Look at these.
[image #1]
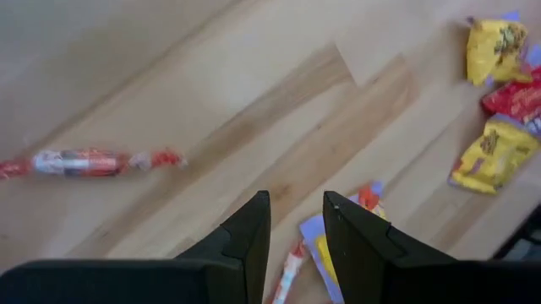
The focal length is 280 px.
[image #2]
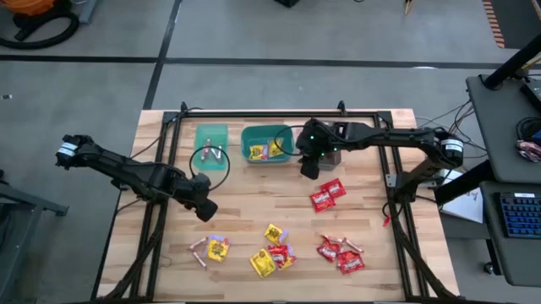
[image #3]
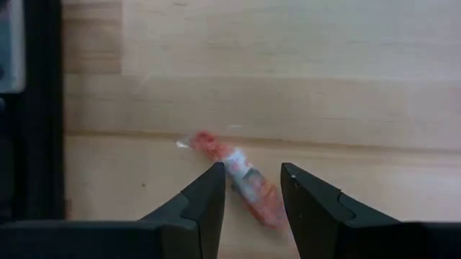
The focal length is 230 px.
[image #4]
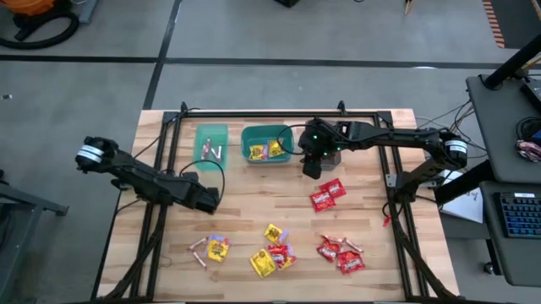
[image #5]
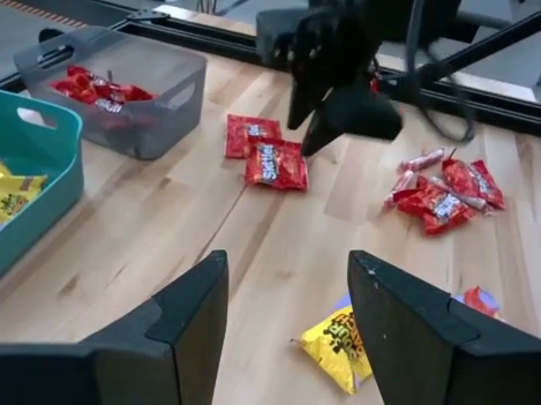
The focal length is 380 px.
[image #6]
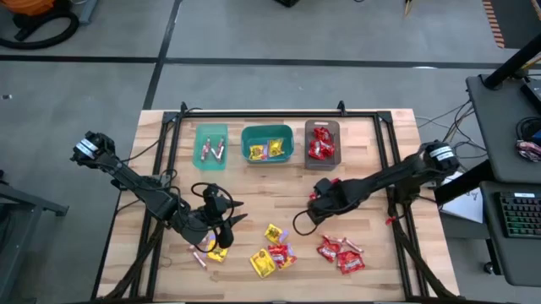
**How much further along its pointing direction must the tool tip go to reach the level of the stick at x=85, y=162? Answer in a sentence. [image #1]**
Along the gripper's pointing direction, the stick at x=85, y=162 lies ahead of the fingertips by 49 millimetres.

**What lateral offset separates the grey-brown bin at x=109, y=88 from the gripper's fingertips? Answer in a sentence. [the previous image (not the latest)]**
The TCP must translate sideways to align with the grey-brown bin at x=109, y=88, by 200 millimetres left.

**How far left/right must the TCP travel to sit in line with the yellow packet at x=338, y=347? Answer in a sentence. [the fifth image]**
In the left-right direction, the yellow packet at x=338, y=347 is displaced from the claw by 47 millimetres right.

